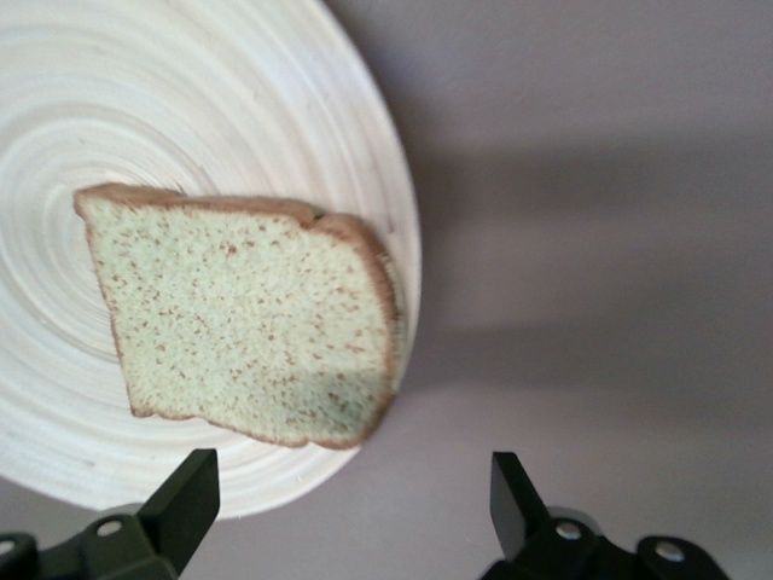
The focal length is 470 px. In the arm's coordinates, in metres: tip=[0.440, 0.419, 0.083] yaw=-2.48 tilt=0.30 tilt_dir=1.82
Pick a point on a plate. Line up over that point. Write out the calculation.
Plate: pixel (199, 97)
Spot straight below the gripper: (369, 415)
Error right in the picture ≈ -0.072 m
Error up in the picture ≈ 0.119 m
Picture right, in the arm's axes = (cos(yaw), sin(yaw)) = (cos(-2.48), sin(-2.48)) = (-0.789, -0.614)
Picture up, in the arm's axes = (-sin(yaw), cos(yaw)) = (0.614, -0.789)
Move = error right * picture right + error up * picture up = -0.072 * (-0.789, -0.614) + 0.119 * (0.614, -0.789) = (0.130, -0.050) m
Goal = tip + move = (0.440, 0.419) + (0.130, -0.050) = (0.570, 0.369) m
Distance to move = sqrt(0.130^2 + (-0.050)^2) = 0.139 m
Lined up already (within 0.02 m)? 0.139 >= 0.02, so no
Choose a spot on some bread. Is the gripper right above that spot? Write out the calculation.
Bread: pixel (256, 307)
Spot straight below the gripper: (369, 415)
Error right in the picture ≈ -0.047 m
Error up in the picture ≈ 0.040 m
Picture right, in the arm's axes = (cos(yaw), sin(yaw)) = (cos(-2.48), sin(-2.48)) = (-0.789, -0.614)
Picture up, in the arm's axes = (-sin(yaw), cos(yaw)) = (0.614, -0.789)
Move = error right * picture right + error up * picture up = -0.047 * (-0.789, -0.614) + 0.040 * (0.614, -0.789) = (0.062, -0.003) m
Goal = tip + move = (0.440, 0.419) + (0.062, -0.003) = (0.502, 0.416) m
Distance to move = sqrt(0.062^2 + (-0.003)^2) = 0.062 m
Lined up (within 0.02 m)? 0.062 >= 0.02, so no
